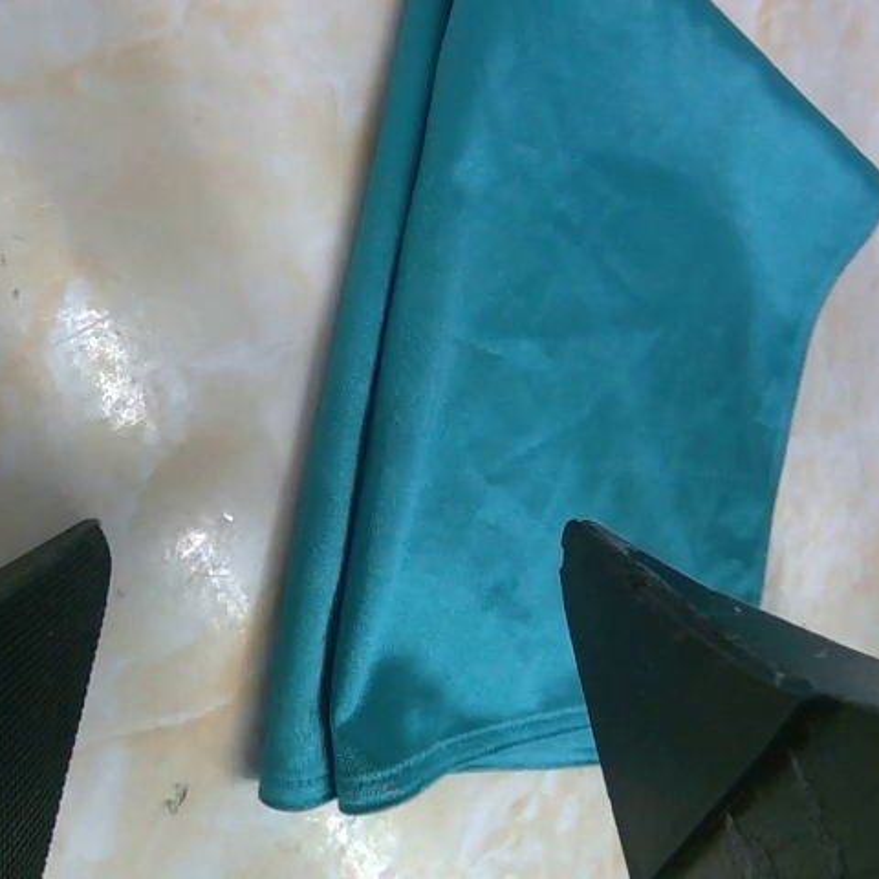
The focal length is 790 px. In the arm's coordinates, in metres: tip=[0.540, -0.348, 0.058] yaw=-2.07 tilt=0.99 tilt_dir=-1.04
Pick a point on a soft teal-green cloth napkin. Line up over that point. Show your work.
Soft teal-green cloth napkin: pixel (627, 202)
Spot straight below the gripper: (248, 519)
Offset right in the image ≈ 0.133 m
Offset up in the image ≈ 0.086 m
Image right, in the arm's axes = (cos(yaw), sin(yaw)) = (cos(-2.07), sin(-2.07)) = (-0.479, -0.878)
Image up, in the arm's axes = (-sin(yaw), cos(yaw)) = (0.878, -0.479)
Move = offset right * image right + offset up * image up = 0.133 * (-0.479, -0.878) + 0.086 * (0.878, -0.479) = (0.012, -0.158) m
Target = tip + move = (0.540, -0.348) + (0.012, -0.158) = (0.552, -0.506) m
Length of the move = sqrt(0.012^2 + (-0.158)^2) = 0.158 m
Lined up to begin with (within 0.02 m)? 0.158 >= 0.02, so no
